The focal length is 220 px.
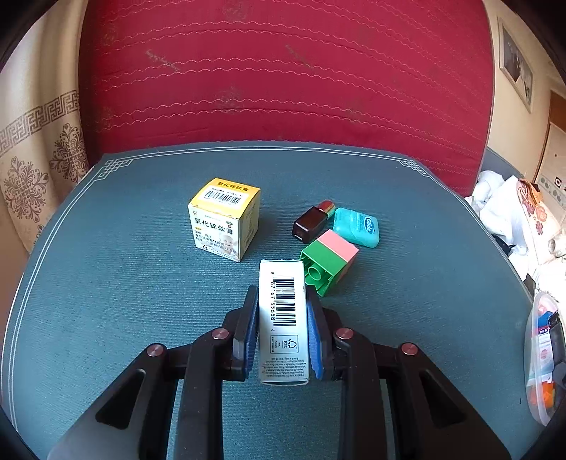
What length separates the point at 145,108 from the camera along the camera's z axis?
351 millimetres

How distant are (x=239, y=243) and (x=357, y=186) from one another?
0.736 ft

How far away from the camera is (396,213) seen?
27.3 cm

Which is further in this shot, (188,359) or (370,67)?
(370,67)

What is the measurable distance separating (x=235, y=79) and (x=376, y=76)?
0.369m

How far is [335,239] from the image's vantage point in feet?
0.569

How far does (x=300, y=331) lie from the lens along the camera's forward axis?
9.5 centimetres

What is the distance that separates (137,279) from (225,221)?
0.094 m

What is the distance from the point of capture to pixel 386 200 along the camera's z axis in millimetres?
296

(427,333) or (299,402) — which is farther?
(427,333)

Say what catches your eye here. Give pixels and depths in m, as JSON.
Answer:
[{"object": "white barcode box", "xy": [282, 318], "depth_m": 0.098}, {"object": "red cushion", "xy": [283, 77], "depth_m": 0.394}, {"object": "teal floss case", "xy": [357, 226], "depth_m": 0.211}, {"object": "dark lipstick", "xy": [313, 220], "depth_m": 0.207}, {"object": "teal mat", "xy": [124, 283], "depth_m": 0.150}, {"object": "green-and-pink brick", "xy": [329, 259], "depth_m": 0.158}]

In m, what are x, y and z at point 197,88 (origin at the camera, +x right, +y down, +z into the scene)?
(-0.174, -0.319, 0.363)

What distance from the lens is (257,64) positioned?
1.194 feet

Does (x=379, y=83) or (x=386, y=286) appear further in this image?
(x=379, y=83)

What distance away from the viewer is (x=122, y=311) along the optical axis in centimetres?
13.1

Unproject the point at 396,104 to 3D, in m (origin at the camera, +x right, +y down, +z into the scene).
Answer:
(0.340, -0.385, 0.481)

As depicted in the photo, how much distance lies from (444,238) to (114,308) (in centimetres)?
39.1

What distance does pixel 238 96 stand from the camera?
39.8 centimetres
